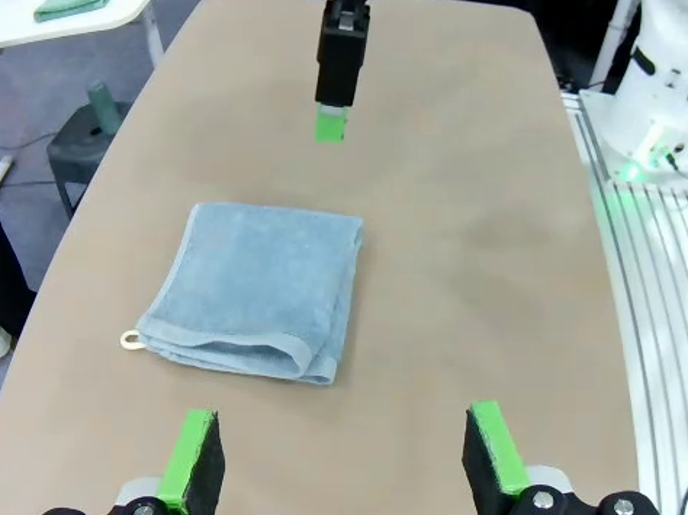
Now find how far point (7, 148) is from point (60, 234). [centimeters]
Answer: 70.2
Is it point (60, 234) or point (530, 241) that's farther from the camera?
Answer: point (60, 234)
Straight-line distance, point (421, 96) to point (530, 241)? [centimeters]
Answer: 26.2
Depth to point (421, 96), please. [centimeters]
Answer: 67.8
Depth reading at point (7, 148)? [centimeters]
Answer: 199.3
